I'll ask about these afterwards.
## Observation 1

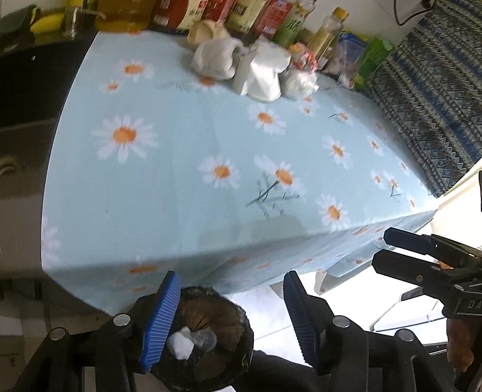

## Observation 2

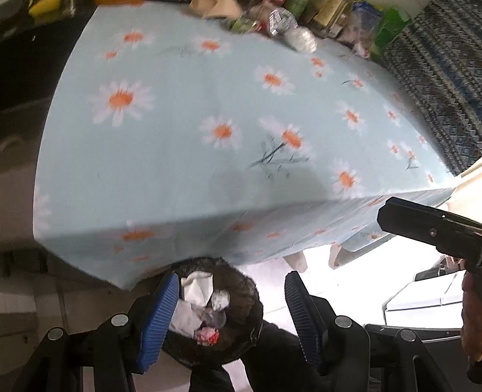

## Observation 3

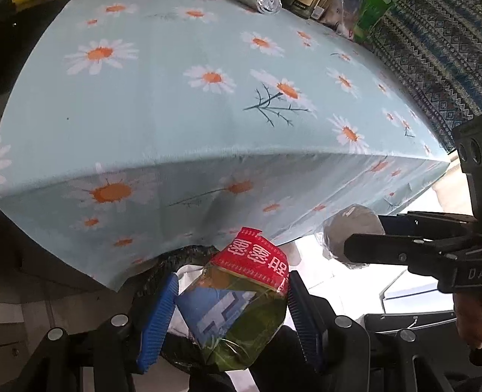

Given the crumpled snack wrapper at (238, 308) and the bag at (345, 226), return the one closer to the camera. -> The crumpled snack wrapper
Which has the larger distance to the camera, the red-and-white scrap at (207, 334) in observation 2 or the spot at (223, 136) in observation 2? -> The red-and-white scrap at (207, 334) in observation 2
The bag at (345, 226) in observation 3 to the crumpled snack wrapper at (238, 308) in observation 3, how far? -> 92 mm
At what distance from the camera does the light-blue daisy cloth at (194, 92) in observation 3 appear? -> 155 mm
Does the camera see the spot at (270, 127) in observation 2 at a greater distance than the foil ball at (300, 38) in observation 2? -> Nope
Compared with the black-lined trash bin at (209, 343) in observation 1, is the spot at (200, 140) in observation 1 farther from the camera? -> Nope
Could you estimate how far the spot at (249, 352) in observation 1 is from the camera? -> 435 mm
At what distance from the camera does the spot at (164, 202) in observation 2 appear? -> 160 mm
